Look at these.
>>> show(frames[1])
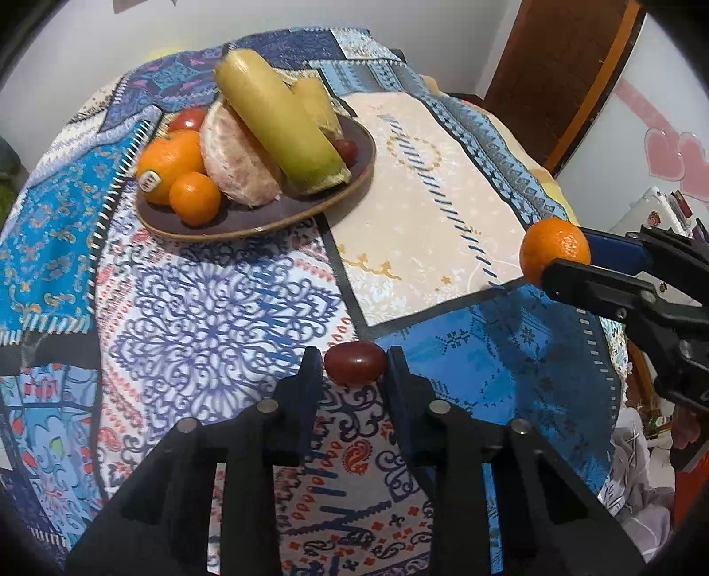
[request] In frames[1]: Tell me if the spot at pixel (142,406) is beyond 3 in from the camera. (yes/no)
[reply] Yes
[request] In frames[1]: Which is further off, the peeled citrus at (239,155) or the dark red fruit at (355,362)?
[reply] peeled citrus
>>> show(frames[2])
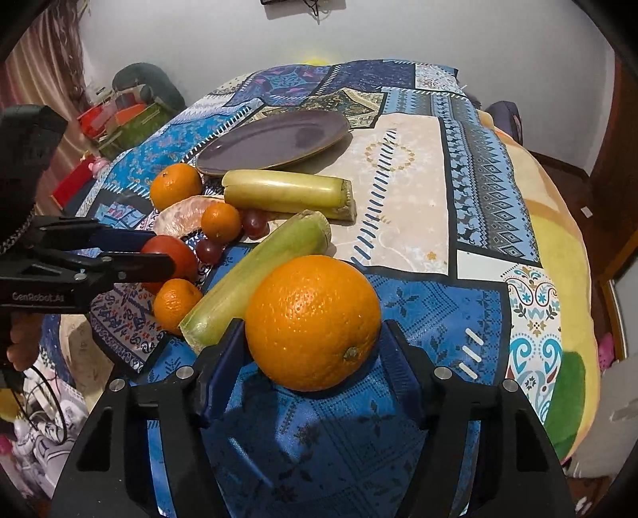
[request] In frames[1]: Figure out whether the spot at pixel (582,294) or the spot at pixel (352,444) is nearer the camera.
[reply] spot at pixel (582,294)
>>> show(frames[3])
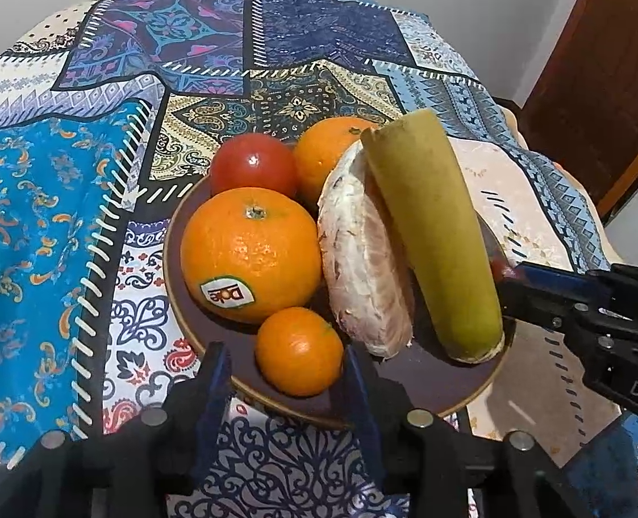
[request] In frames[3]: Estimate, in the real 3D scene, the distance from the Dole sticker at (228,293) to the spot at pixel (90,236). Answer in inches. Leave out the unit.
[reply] 3.6
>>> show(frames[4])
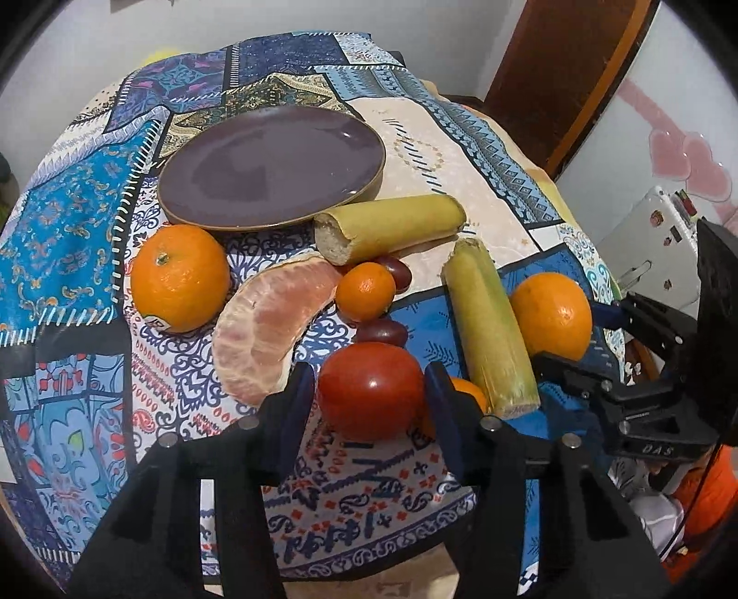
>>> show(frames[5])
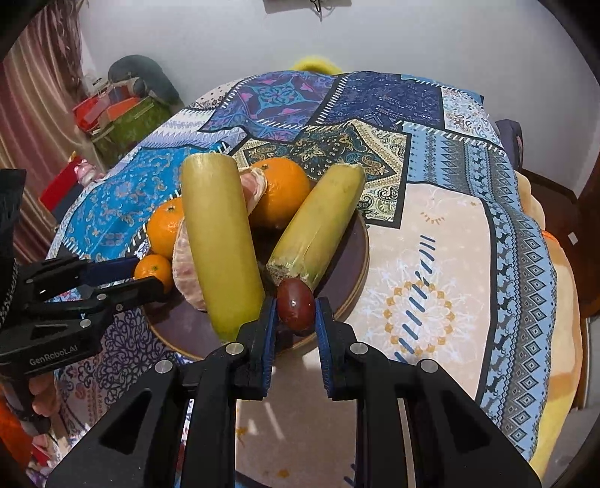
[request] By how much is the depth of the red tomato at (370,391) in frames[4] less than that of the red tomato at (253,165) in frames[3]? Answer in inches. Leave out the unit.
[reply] 2.5
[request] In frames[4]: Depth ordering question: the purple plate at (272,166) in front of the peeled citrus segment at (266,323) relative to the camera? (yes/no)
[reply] No
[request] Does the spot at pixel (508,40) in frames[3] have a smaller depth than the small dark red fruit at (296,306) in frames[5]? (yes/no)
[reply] No
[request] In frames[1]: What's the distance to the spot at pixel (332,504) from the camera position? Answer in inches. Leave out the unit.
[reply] 3.6
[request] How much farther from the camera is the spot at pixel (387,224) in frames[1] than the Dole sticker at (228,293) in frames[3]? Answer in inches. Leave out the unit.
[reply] 2.0
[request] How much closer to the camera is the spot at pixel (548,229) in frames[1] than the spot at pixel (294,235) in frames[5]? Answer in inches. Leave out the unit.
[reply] 1.9
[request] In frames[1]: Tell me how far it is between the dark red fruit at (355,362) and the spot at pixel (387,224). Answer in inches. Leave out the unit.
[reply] 3.8
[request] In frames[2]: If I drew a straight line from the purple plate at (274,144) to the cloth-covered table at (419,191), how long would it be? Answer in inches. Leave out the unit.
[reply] 7.4
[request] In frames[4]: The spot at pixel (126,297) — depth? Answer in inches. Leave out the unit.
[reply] 5.3
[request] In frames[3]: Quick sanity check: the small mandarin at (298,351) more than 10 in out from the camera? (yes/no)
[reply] No
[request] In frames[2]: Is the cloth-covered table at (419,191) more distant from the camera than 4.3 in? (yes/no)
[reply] Yes
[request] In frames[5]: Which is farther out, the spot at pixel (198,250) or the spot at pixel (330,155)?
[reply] spot at pixel (330,155)
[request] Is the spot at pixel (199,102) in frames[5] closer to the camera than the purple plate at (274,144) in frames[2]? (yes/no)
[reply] No
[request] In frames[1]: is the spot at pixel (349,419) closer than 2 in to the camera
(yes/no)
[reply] No
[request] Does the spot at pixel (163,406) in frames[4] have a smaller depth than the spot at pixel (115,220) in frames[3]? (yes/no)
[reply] Yes
